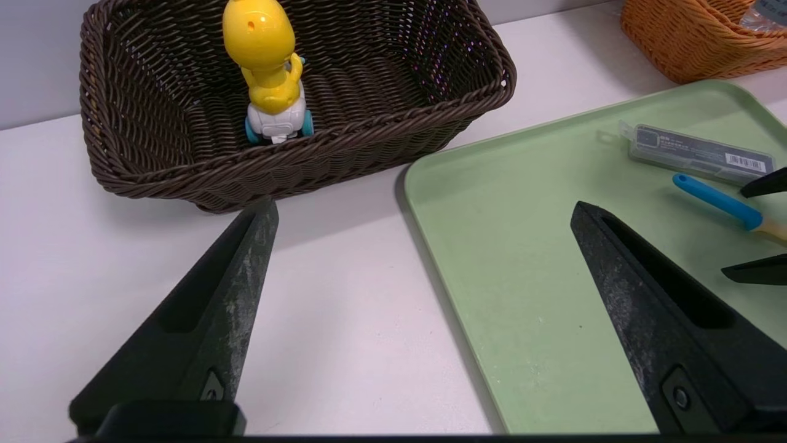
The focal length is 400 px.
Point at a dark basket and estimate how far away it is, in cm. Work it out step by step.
Location: (369, 131)
Opposite edges: (80, 107), (499, 107)
Size in the image = 499 - 80 = 419 px
Actual size: about 29.0 cm
Distance from the camera = focal length * actual size / size in the image = 400 * 29.0 / 419 = 27.7 cm
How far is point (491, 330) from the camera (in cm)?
29.8
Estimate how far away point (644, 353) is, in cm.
8.7
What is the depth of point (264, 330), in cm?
29.8
